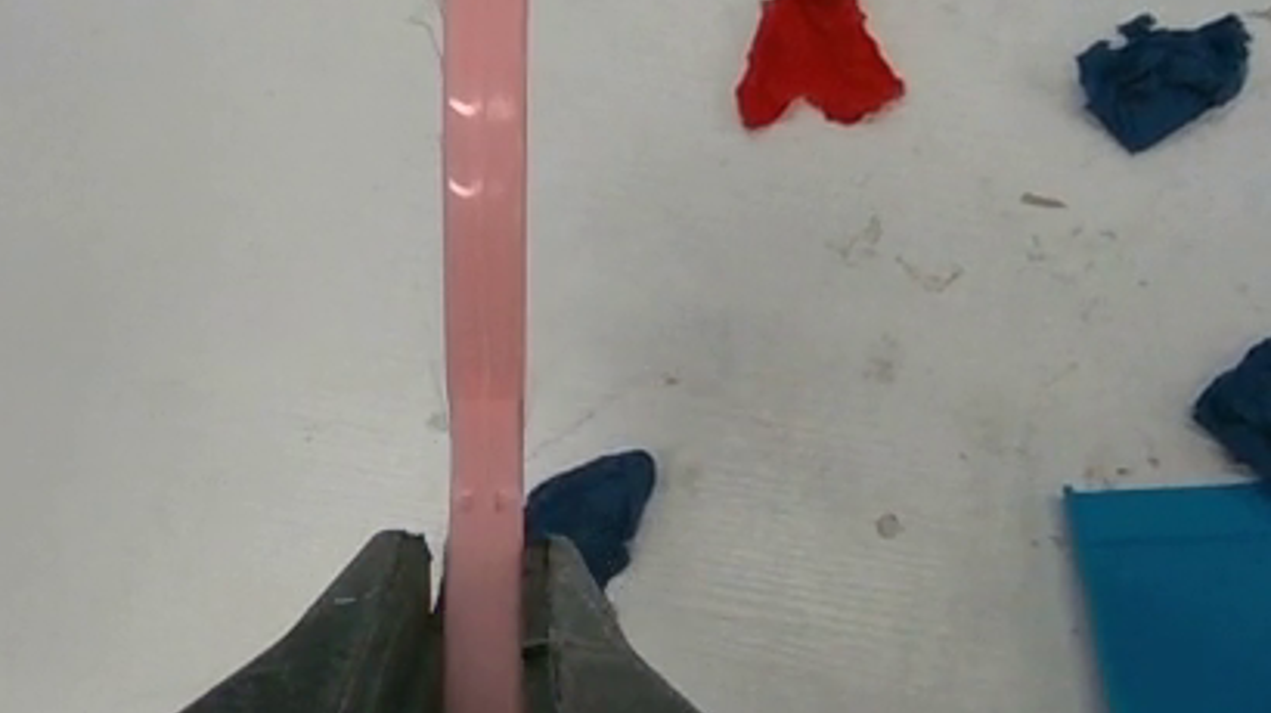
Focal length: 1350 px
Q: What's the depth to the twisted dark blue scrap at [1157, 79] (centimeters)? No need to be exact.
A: 39
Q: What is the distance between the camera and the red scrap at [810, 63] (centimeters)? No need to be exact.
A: 42
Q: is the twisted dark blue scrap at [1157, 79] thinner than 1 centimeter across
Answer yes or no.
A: No.
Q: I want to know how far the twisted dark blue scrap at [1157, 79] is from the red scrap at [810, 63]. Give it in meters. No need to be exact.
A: 0.10
